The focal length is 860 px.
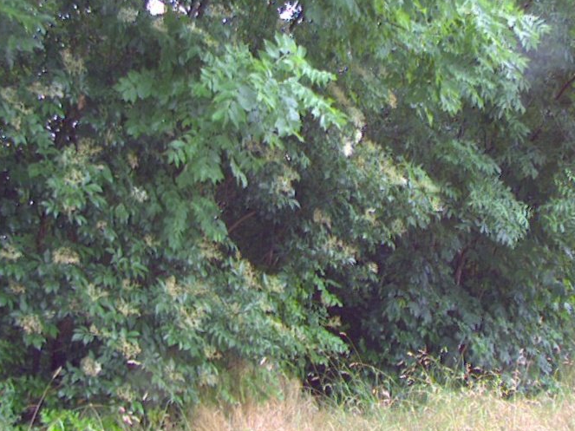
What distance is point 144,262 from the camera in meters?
4.78

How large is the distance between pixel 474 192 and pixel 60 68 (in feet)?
11.9

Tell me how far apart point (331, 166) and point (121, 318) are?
2000mm

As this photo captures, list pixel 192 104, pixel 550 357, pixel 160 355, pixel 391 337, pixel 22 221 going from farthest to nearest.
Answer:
pixel 550 357, pixel 391 337, pixel 160 355, pixel 22 221, pixel 192 104

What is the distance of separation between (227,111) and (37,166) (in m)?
1.32

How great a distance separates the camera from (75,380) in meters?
4.72

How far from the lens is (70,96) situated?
4327mm

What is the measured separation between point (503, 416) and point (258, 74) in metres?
3.70

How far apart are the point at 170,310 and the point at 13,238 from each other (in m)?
0.94

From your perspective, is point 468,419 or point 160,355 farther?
point 468,419

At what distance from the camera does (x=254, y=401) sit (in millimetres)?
6232

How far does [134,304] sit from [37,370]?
1720mm

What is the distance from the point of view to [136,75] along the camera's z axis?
14.5 ft

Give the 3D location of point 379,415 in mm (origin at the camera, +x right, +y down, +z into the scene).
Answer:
(694, 1484, 6658)

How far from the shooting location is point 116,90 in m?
4.53

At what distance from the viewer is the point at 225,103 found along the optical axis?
3795mm

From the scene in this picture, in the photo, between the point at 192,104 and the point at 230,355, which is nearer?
the point at 192,104

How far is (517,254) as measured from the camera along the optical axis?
9.27 metres

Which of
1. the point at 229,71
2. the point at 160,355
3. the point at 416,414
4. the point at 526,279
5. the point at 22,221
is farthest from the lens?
the point at 526,279

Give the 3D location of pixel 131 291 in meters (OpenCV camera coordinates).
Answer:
(-1.00, 0.47, 5.41)

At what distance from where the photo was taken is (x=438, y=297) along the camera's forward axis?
7997 millimetres

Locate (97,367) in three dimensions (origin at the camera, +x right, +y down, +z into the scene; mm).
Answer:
(-1139, 871, 5024)

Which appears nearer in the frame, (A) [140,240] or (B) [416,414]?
(A) [140,240]
